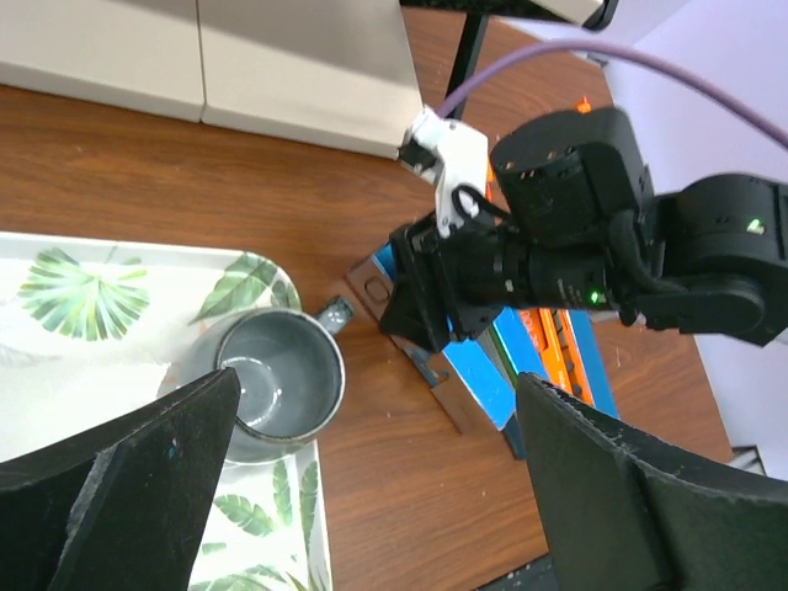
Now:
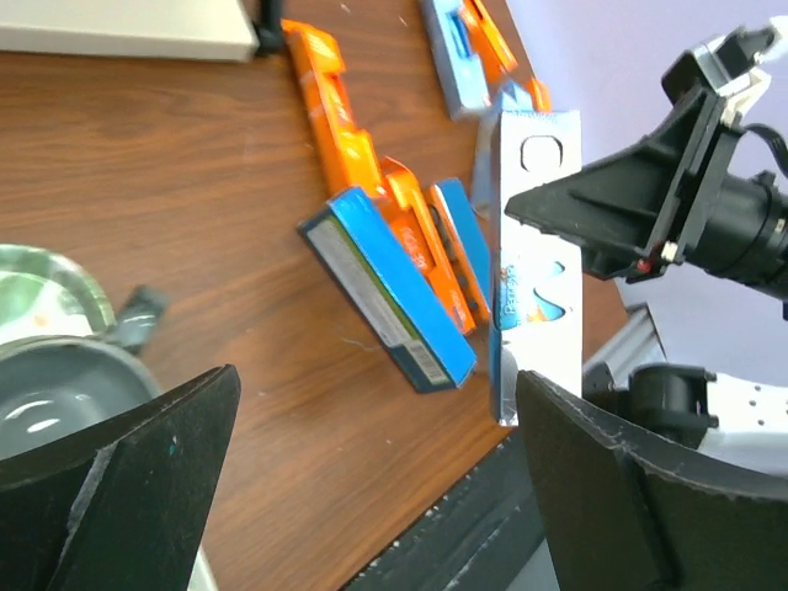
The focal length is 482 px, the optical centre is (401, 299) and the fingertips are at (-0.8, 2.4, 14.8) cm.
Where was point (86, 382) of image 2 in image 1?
[279, 360]
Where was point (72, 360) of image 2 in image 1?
[283, 335]
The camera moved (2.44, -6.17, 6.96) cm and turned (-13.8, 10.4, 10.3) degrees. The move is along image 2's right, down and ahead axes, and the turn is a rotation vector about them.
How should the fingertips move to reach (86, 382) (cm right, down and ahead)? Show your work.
Same point in image 1: (279, 360)
Lens distortion: small
With the camera's turn undone = (279, 360) rotated by (13.8, -10.4, -10.3) degrees = (185, 274)
Parallax in y = 274 - 382 = -108 px
Pixels from centre = 274 - 299 = -25 px
Depth = (focal length * move down - pixels from centre * move ahead) / parallax = (482 * (-6.17) - (-25) * 6.96) / (-108) = (-2973.94 - (-174)) / (-108) = -2799.94 / (-108) = 25.9 cm
Right of the camera ≈ -17.2 cm
Down from the camera ≈ 4.5 cm
Offset = (right, down, depth) - fingertips = (-17.2, 4.5, 25.9) - (-0.8, 2.4, 14.8) = (-16.4, 2.1, 11.1) cm
Between the fingers? no
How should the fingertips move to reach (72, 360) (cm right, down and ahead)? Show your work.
Same point in image 1: (283, 335)
Lens distortion: small
With the camera's turn undone = (283, 335) rotated by (13.8, -10.4, -10.3) degrees = (182, 247)
Parallax in y = 247 - 360 = -113 px
Pixels from centre = 247 - 299 = -52 px
Depth = (focal length * move down - pixels from centre * move ahead) / parallax = (482 * (-6.17) - (-52) * 6.96) / (-113) = (-2973.94 - (-361.92)) / (-113) = -2612.02 / (-113) = 23.1 cm
Right of the camera ≈ -16.1 cm
Down from the camera ≈ 2.9 cm
Offset = (right, down, depth) - fingertips = (-16.1, 2.9, 23.1) - (-0.8, 2.4, 14.8) = (-15.3, 0.5, 8.3) cm
Between the fingers? no
